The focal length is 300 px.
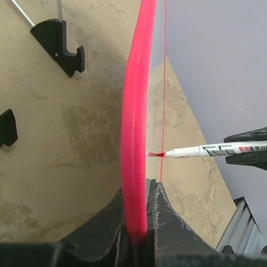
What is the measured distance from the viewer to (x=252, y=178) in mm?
681

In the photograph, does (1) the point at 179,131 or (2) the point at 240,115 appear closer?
(1) the point at 179,131

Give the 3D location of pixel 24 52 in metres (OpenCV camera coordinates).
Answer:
(-0.122, -0.091, 0.353)

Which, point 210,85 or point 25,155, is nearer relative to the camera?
point 25,155

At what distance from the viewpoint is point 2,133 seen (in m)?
0.270

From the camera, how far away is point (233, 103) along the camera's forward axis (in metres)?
0.668

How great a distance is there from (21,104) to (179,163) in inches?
12.07

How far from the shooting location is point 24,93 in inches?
12.95

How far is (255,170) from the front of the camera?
2.211 feet

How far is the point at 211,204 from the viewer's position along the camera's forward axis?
0.575 m

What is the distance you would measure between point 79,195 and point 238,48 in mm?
490

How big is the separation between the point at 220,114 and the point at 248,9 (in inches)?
9.10

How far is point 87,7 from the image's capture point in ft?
1.638

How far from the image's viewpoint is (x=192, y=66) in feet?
2.294

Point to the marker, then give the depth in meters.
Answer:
(241,150), 0.238 meters

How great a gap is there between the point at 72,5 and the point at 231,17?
13.70 inches

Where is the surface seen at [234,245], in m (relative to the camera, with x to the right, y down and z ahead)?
(0.198, 0.219, 0.567)

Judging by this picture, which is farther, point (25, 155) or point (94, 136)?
point (94, 136)
